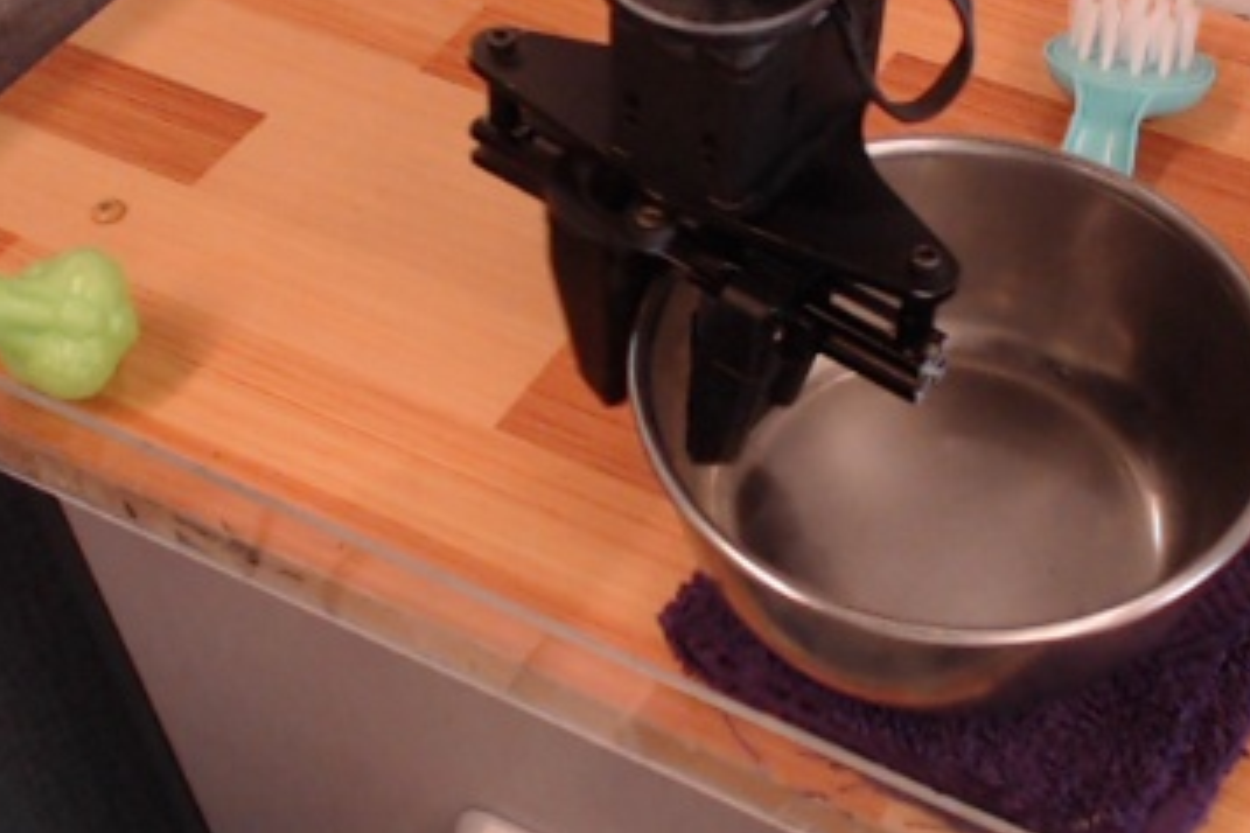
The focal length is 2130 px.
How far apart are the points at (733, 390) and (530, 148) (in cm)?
6.0
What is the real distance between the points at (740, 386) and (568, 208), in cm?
4.5
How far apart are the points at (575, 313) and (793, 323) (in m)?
0.047
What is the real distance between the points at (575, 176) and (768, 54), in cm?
5.8
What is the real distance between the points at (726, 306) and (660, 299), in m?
0.049
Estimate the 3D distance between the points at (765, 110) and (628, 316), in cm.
7.2
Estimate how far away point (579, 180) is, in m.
0.391
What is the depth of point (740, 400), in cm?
39.2
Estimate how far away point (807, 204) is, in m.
0.372
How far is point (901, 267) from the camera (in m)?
0.364
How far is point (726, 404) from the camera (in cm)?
39.5
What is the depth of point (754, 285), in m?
0.377
